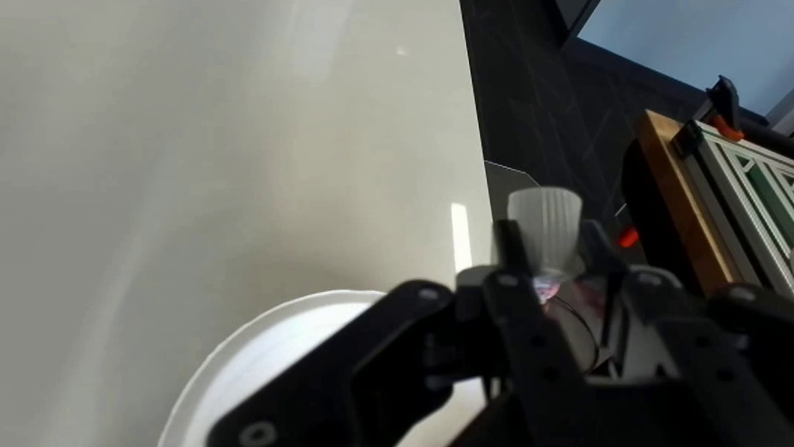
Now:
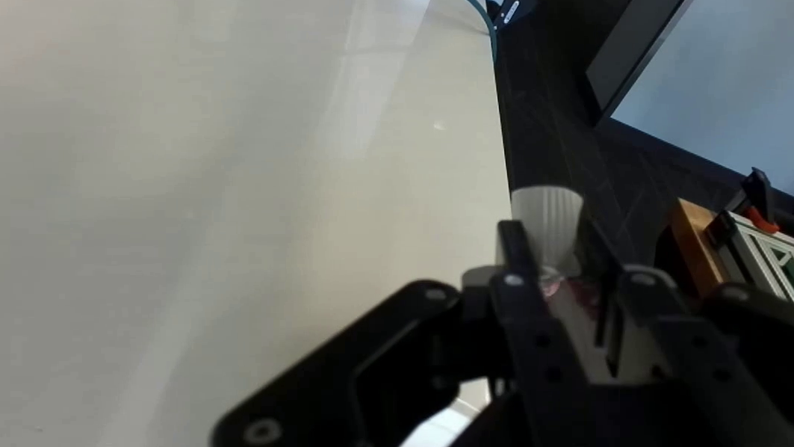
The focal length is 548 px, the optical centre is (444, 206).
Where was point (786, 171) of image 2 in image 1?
[750, 87]
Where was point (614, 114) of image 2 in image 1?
[580, 34]
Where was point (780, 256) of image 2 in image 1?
[744, 163]
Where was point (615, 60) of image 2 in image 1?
out of view
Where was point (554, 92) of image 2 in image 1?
[519, 12]
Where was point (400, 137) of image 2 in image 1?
[361, 53]
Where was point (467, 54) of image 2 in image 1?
out of view
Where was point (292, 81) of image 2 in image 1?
out of view
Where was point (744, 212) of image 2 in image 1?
[710, 121]
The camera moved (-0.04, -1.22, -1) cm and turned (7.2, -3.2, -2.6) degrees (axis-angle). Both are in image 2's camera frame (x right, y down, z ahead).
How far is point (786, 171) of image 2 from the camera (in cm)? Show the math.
Match in image 1: (750, 87)
Lens distortion: small
With the camera's turn undone = (750, 87) rotated by (-7.2, 3.2, 2.6) degrees = (789, 170)
Shift in x = 789 - 786 = 3 px, too small to triangulate
Depth ≈ 282.8 cm
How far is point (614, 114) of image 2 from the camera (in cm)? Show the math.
Match in image 1: (580, 34)
Lens distortion: small
With the camera's turn undone = (580, 34) rotated by (-7.2, 3.2, 2.6) degrees = (614, 112)
Shift in y = 112 - 114 = -2 px, too small to triangulate
Depth ≈ 279.7 cm
